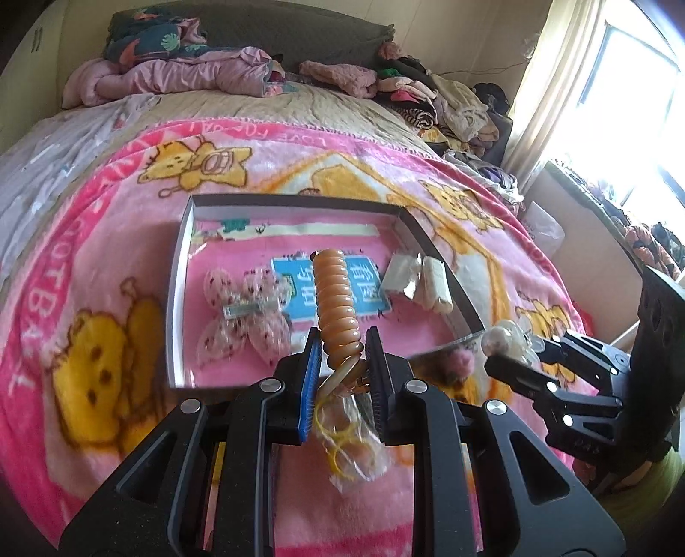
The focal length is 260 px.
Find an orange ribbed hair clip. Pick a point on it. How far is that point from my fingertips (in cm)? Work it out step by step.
Where the fingertips would meet: at (341, 342), depth ≈ 13.1 cm
Orange ribbed hair clip: at (336, 304), depth ≈ 11.6 cm
Forward = object depth - fingertip depth = 11.6 - 13.1 = -1.5 cm
Right of the fingertips ≈ -0.2 cm
Down from the fingertips ≈ -2.1 cm
Total distance = sqrt(forward^2 + right^2 + down^2) = sqrt((-1.5)^2 + (-0.2)^2 + (-2.1)^2) = 2.6 cm
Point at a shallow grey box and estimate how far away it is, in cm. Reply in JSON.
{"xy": [180, 266], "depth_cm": 21.9}
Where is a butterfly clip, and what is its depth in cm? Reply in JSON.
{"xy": [244, 309], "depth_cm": 20.3}
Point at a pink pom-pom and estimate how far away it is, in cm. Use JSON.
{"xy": [458, 360], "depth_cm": 23.2}
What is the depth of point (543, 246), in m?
1.304
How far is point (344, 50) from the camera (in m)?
1.356
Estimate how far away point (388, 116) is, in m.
1.109
